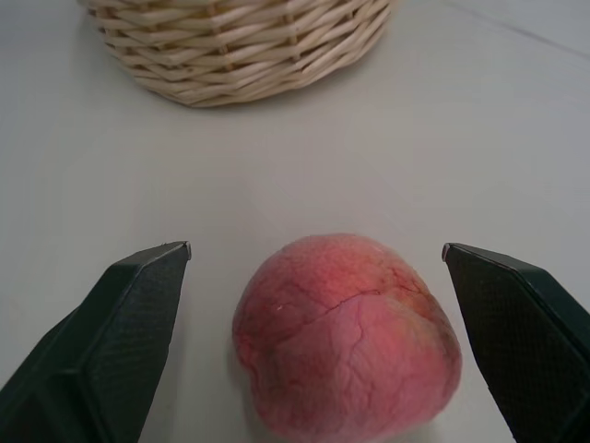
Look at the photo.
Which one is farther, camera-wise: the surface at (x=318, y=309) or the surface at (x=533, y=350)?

the surface at (x=318, y=309)

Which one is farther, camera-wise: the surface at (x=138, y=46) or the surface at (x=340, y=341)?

the surface at (x=138, y=46)

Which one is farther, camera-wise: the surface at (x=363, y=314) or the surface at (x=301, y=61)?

the surface at (x=301, y=61)

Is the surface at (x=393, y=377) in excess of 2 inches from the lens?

yep

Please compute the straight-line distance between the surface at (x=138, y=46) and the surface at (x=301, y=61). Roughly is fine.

3 inches

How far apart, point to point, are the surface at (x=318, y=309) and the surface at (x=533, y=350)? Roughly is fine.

2 inches

